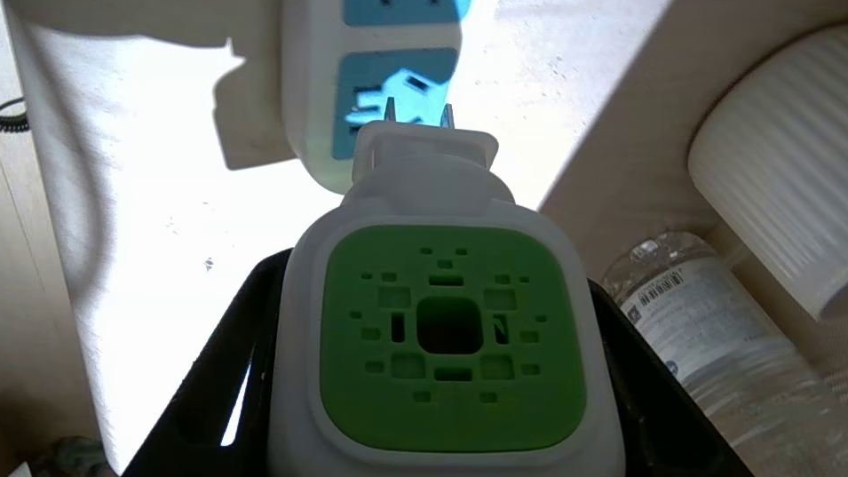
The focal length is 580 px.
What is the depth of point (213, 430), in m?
0.08
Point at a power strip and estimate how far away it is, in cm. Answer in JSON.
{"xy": [375, 31], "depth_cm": 14.1}
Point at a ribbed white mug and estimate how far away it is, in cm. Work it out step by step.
Position in the image: (817, 145)
Edges: (814, 33), (814, 316)
Size in the image = 316 - 33 = 283 px
Real size ≈ 11.6 cm
Distance = focal length · real size / size in the image = 580 · 11.6 / 283 = 23.8 cm
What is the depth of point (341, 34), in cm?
13.9
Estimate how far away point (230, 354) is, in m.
0.09
